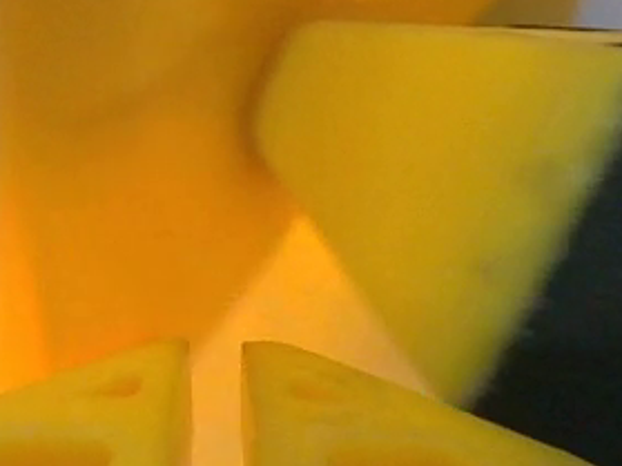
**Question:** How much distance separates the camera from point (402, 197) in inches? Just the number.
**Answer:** 3.3

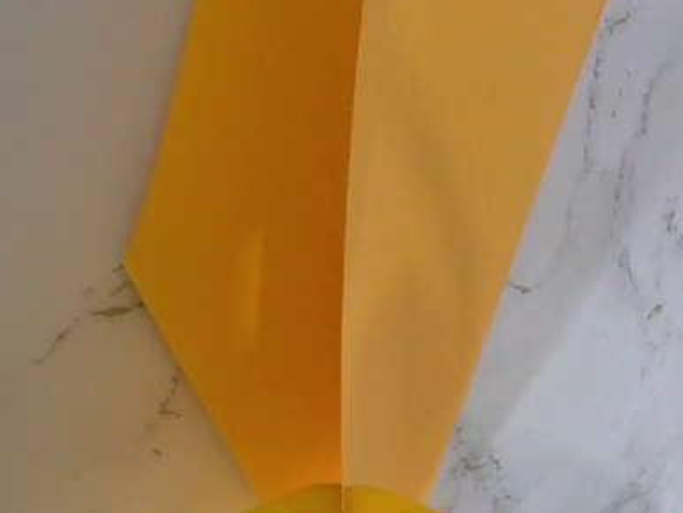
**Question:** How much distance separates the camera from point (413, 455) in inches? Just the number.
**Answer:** 6.3

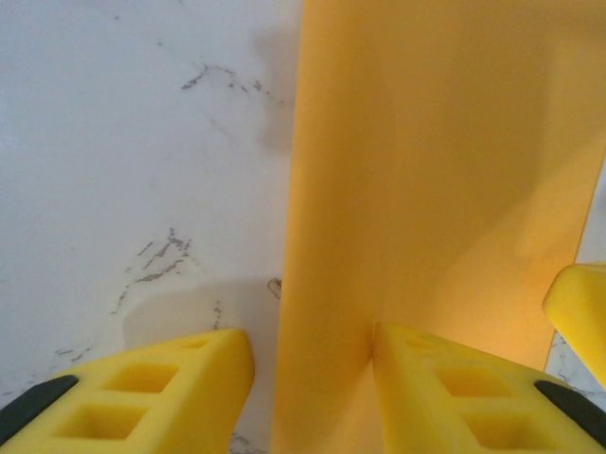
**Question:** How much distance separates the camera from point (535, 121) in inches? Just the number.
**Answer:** 3.7

